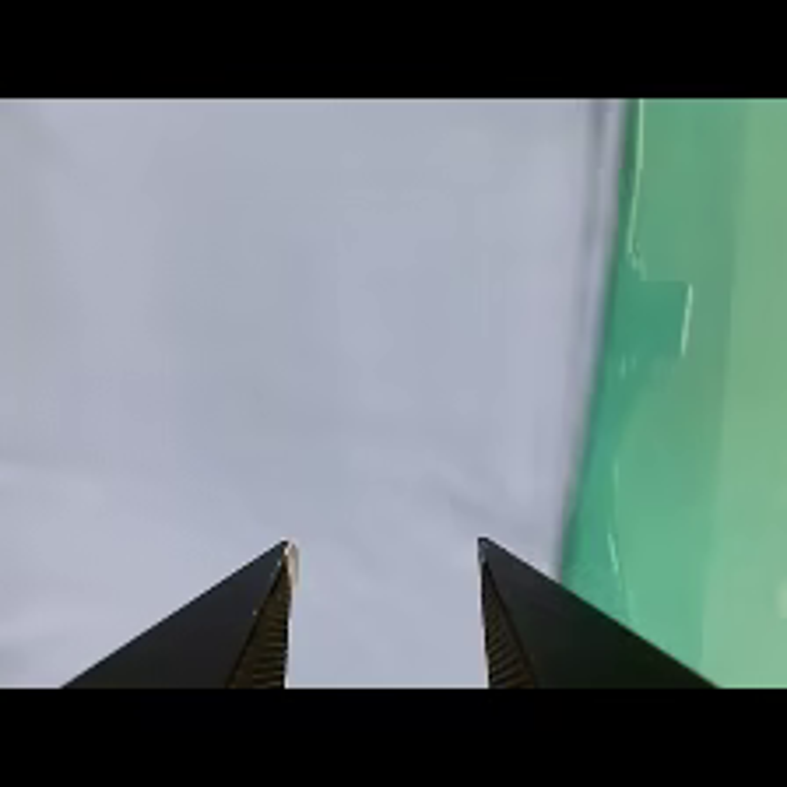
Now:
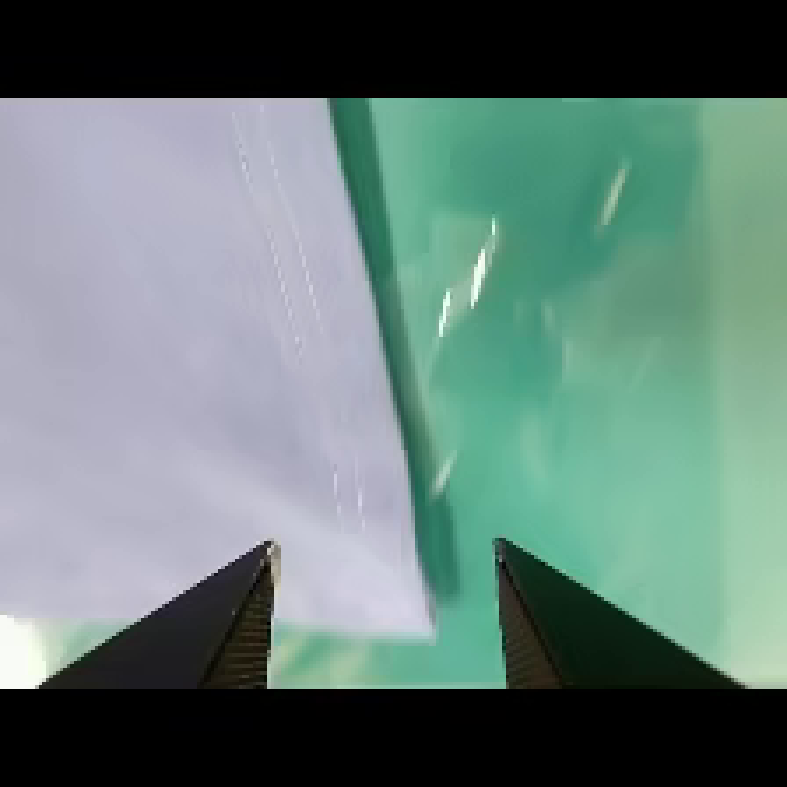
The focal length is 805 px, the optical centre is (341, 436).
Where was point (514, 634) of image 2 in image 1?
on the gripper
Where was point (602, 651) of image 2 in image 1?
on the gripper
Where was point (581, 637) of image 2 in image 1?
on the gripper
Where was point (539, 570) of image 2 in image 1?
on the gripper
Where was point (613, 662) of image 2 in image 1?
on the gripper
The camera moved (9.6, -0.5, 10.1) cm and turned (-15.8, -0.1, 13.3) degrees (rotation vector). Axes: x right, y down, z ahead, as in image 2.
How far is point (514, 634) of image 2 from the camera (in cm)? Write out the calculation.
Match in image 1: it moves with the camera, so can't triangulate
Estimated depth ~ 15.3 cm
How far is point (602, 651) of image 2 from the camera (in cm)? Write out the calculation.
Match in image 1: it moves with the camera, so can't triangulate
Estimated depth ~ 11.6 cm
